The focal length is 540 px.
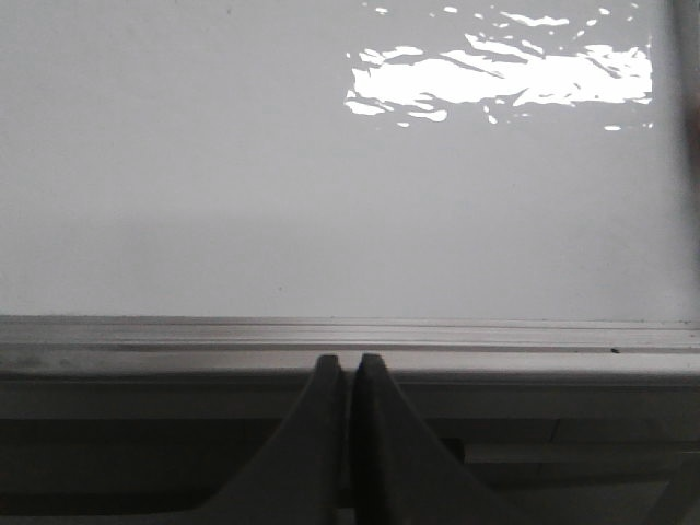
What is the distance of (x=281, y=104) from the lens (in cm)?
19.1

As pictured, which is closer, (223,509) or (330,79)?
(223,509)

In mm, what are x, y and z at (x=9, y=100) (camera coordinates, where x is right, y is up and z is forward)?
(-118, 49, 188)

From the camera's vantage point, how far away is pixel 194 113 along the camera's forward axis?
0.189m

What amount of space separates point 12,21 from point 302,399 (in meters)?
0.183

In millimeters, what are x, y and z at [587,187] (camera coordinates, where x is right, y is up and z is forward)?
(82, 18, 188)

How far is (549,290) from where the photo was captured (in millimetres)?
183

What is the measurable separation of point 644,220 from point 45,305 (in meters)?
0.203

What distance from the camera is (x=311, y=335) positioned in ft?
0.585

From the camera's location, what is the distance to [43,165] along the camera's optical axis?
0.605 ft

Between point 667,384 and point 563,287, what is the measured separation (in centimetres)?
4.4

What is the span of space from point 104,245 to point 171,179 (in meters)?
0.031

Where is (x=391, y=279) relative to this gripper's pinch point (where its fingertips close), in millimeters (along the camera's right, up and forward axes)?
(14, 20, 65)

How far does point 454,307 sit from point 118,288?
112 mm

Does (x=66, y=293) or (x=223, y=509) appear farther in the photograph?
(x=66, y=293)

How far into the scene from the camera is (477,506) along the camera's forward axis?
6.4 cm

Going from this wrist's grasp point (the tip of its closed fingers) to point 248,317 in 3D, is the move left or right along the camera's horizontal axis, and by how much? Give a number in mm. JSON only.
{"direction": "left", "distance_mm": 33}

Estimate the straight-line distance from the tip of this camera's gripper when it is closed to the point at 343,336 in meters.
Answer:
0.062

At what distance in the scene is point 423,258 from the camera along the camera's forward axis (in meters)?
0.183

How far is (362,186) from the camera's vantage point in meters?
0.186

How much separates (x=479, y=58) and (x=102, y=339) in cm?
16.1

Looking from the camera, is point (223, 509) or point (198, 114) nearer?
point (223, 509)

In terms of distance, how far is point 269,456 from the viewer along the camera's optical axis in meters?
0.076

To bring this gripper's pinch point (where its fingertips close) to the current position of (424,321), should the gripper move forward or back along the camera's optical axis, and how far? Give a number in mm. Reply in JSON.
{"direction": "forward", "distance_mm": 64}

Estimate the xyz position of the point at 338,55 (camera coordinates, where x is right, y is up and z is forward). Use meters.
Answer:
(-0.004, 0.067, 0.194)
